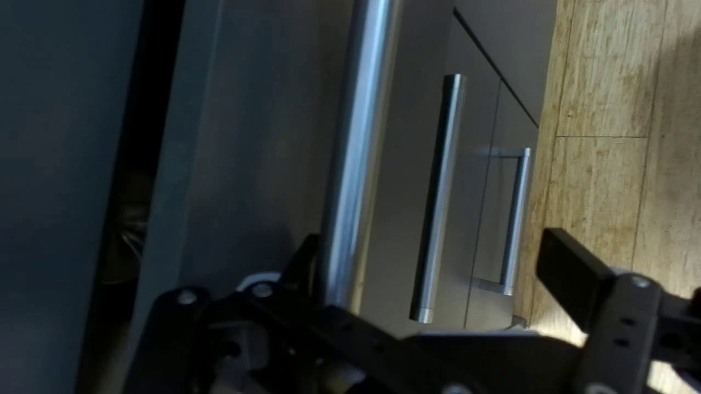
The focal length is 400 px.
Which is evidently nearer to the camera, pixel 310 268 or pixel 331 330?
pixel 331 330

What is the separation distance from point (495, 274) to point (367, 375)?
19.97 inches

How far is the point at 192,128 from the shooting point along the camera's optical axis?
131mm

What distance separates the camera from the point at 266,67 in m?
0.15

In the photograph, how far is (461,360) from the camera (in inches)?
3.44

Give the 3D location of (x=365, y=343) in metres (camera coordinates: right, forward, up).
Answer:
(0.003, 0.084, -0.030)

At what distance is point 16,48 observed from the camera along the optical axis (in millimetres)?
110

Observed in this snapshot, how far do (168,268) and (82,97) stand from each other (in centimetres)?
5.9

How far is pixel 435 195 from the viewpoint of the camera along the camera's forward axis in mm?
284

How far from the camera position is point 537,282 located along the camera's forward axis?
743mm

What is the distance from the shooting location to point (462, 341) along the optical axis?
0.309 ft

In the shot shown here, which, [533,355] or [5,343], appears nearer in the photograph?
[533,355]

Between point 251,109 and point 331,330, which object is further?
point 251,109

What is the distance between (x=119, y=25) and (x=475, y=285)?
0.44 m

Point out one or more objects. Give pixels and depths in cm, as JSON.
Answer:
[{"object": "top drawer", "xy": [257, 136], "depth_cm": 15.2}, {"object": "wood floor", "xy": [608, 180], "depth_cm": 69.6}, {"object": "long metal bar handle", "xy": [355, 164], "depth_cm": 13.2}]

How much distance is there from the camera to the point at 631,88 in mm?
690

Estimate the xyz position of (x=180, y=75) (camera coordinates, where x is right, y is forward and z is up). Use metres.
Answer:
(-0.057, 0.133, 0.041)

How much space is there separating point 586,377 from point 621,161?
2.460ft
